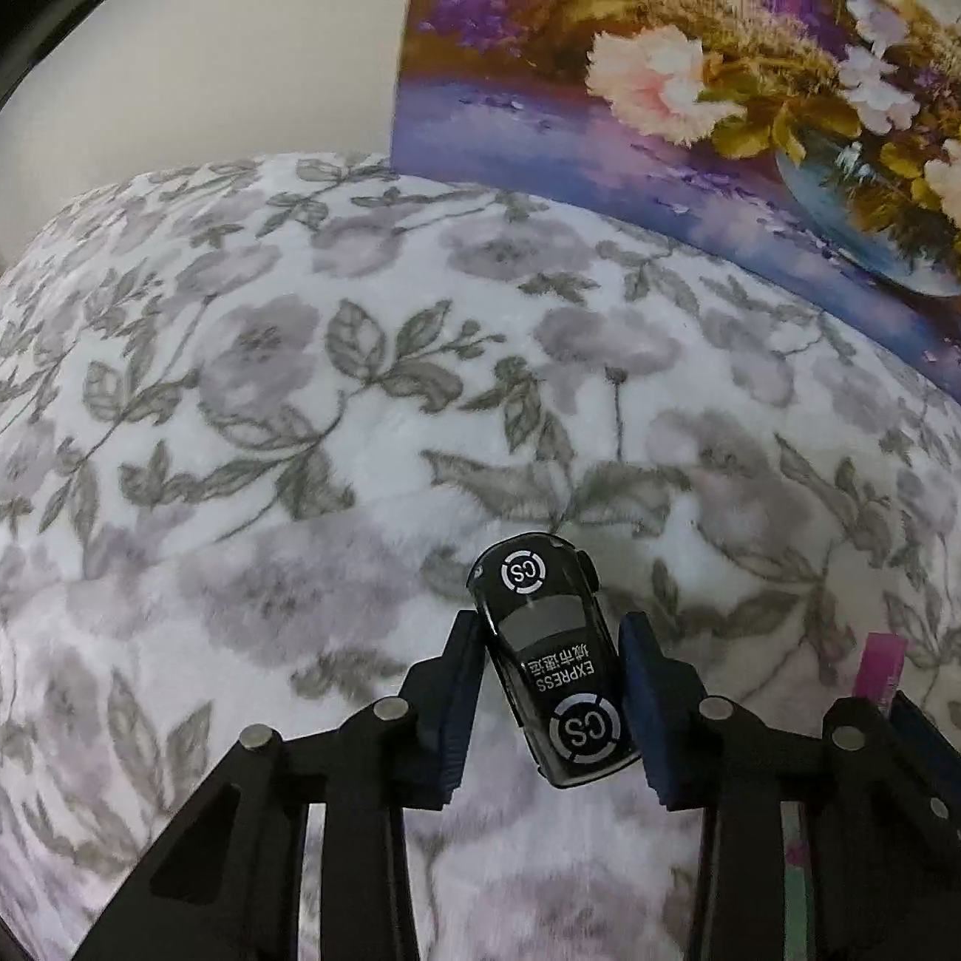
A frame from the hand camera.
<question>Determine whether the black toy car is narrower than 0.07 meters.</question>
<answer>yes</answer>
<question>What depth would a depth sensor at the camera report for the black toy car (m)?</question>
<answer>0.105 meters</answer>
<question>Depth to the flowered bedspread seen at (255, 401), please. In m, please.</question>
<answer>0.152 meters</answer>
